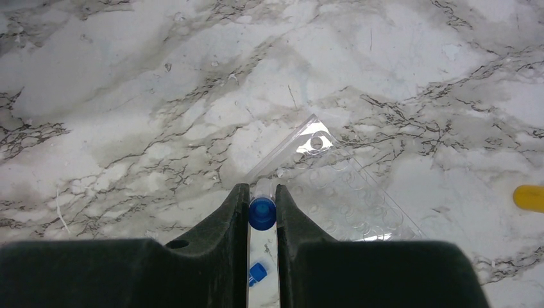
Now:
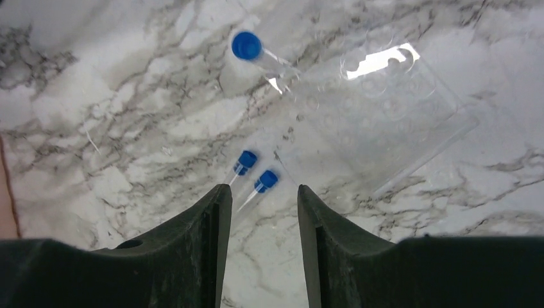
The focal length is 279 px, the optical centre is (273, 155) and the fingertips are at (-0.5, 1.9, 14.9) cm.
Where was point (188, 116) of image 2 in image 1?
[181, 202]
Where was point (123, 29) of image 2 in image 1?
[127, 112]
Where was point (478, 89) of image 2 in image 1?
[437, 204]
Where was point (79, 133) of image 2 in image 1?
[48, 207]
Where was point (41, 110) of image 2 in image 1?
[4, 178]
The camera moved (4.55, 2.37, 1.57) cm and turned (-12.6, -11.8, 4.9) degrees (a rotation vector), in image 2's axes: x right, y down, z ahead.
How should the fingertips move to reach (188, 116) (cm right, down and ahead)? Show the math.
Match in image 1: (181, 202)
Lens distortion: small
Corrected for the turn = (181, 202) rotated by (12.6, 11.8, -4.9) degrees = (244, 144)
Disparity in x = 244 − 188 = 56 px
Pixels from centre = 244 − 273 = -29 px
Depth = (focal length × move right − pixels from centre × move ahead) / disparity = (279 × 4.55 − (-29) × 1.57) / 56 = (1269.45 − (-45.53)) / 56 = 1314.98 / 56 = 23.5 cm
Right of the camera = (x − centre x) × depth / focal length = (188 − 273) × 23.5 / 279 = -7.2 cm
Down from the camera = (y − centre y) × depth / focal length = (116 − 155) × 23.5 / 279 = -3.3 cm
Offset = (right, down, depth) − fingertips = (-7.2, -3.3, 23.5) − (-0.5, 1.9, 14.9) = (-6.7, -5.2, 8.6) cm
Would the fingertips close on that exact spot? no
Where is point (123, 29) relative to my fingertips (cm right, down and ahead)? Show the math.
Match in image 1: (127, 112)
Lens distortion: small
Corrected for the turn = (127, 112) rotated by (12.6, 11.8, -4.9) degrees = (183, 63)
Disparity in x = 183 − 123 = 60 px
Pixels from centre = 183 − 273 = -90 px
Depth = (focal length × move right − pixels from centre × move ahead) / disparity = (279 × 4.55 − (-90) × 1.57) / 60 = (1269.45 − (-141.3)) / 60 = 1410.75 / 60 = 23.5 cm
Right of the camera ≈ -12.8 cm
Down from the camera ≈ -10.8 cm
Offset = (right, down, depth) − fingertips = (-12.8, -10.8, 23.5) − (-0.5, 1.9, 14.9) = (-12.3, -12.7, 8.6) cm
Would the fingertips close on that exact spot? no
